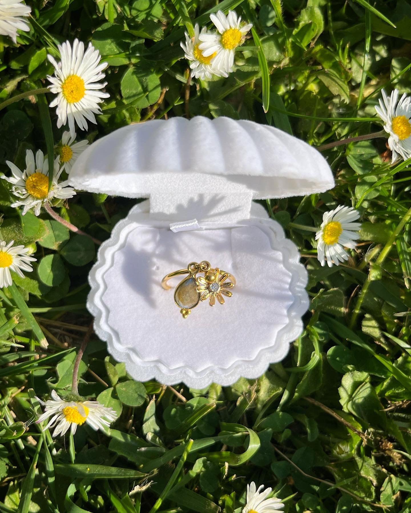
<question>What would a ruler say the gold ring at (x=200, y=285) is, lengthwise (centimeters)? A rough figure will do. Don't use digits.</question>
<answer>two centimetres</answer>
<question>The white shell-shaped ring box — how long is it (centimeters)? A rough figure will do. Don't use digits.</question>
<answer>seven centimetres</answer>
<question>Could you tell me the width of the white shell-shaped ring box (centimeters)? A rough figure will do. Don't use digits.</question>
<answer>five centimetres</answer>
